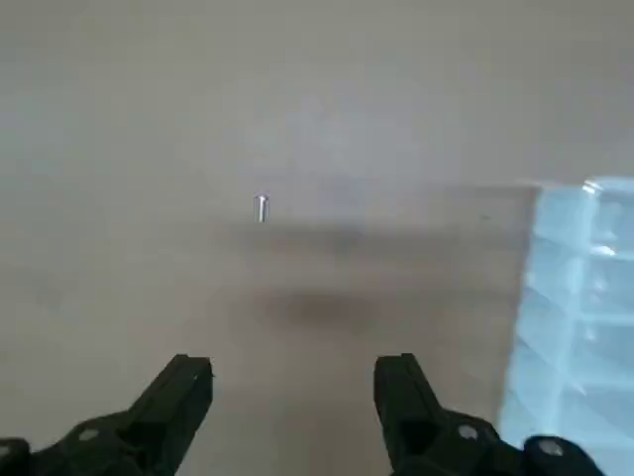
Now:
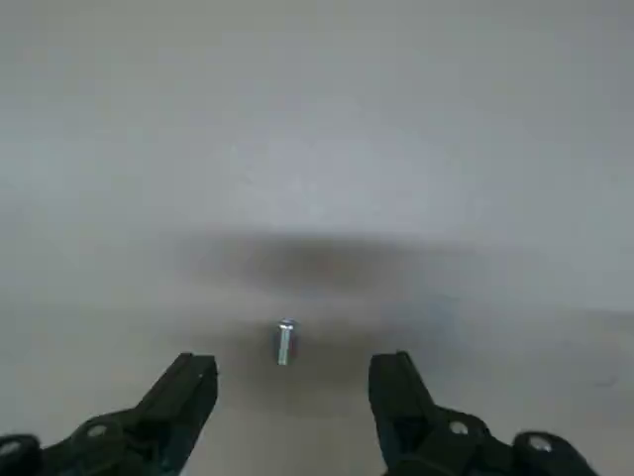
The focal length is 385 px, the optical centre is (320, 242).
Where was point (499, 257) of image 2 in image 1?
[388, 155]
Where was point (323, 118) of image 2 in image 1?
[280, 72]
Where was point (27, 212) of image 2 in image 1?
[101, 135]
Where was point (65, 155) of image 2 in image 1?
[123, 98]
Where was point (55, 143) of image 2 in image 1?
[117, 91]
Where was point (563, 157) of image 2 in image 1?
[425, 93]
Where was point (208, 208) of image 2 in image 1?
[212, 130]
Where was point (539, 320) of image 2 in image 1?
[413, 194]
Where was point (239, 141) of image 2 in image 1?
[229, 87]
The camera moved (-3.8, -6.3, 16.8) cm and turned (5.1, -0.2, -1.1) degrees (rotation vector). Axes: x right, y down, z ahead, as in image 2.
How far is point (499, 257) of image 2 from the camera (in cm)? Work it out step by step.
In image 1: (388, 155)
Lens distortion: small
With the camera's turn undone = (388, 155) rotated by (-5.1, 0.2, 1.1) degrees = (390, 192)
Disparity in x = 390 - 499 = -109 px
Pixels from centre = 390 - 320 = 70 px
Depth = (focal length * move right - pixels from centre * move ahead) / disparity = (385 * (-3.8) - 70 * 16.8) / (-109) = (-1463 - 1176) / (-109) = -2639 / (-109) = 24.2 cm
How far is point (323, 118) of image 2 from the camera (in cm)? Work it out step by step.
In image 1: (280, 72)
Lens distortion: small
With the camera's turn undone = (280, 72) rotated by (-5.1, 0.2, 1.1) degrees = (286, 111)
Disparity in x = 286 - 323 = -37 px
Pixels from centre = 286 - 320 = -34 px
Depth = (focal length * move right - pixels from centre * move ahead) / disparity = (385 * (-3.8) - (-34) * 16.8) / (-37) = (-1463 - (-571.2)) / (-37) = -891.8 / (-37) = 24.1 cm
